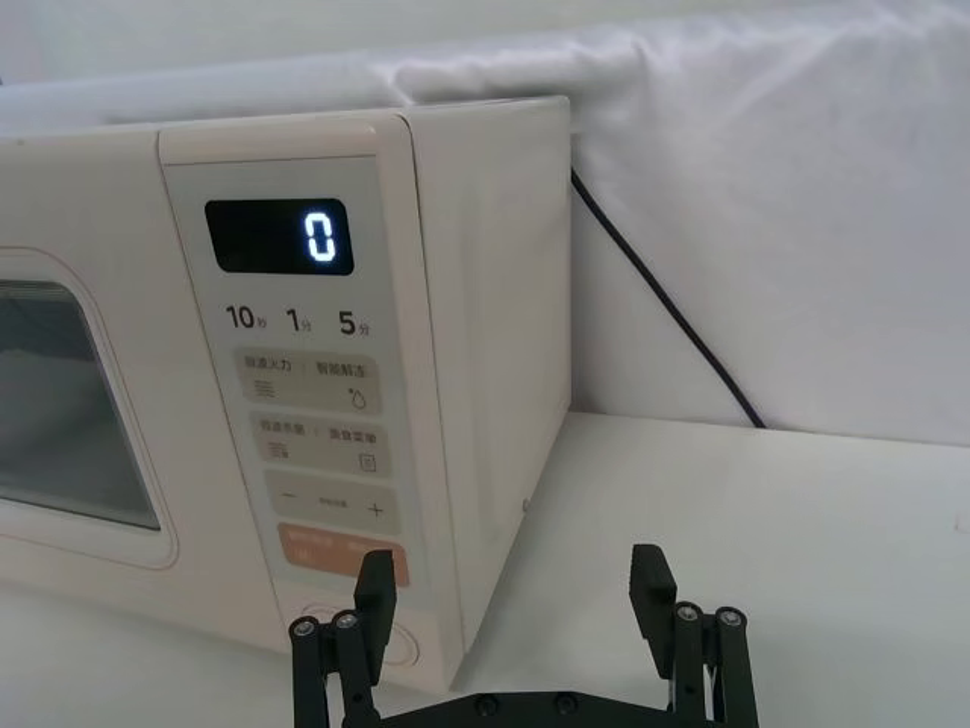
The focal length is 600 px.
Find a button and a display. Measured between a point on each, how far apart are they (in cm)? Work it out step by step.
Button: pixel (319, 549), depth ≈ 24.8 cm
Display: pixel (261, 235), depth ≈ 19.2 cm
Gap in the image plane ≈ 11.8 cm
Depth gap = 24.8 − 19.2 = 5.6 cm
Total distance = √(gap in the image plane² + depth gap²) = √(11.8² + 5.6²) = 13.1 cm
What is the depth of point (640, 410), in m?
0.518
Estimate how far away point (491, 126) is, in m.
0.259
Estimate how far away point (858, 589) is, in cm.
32.8
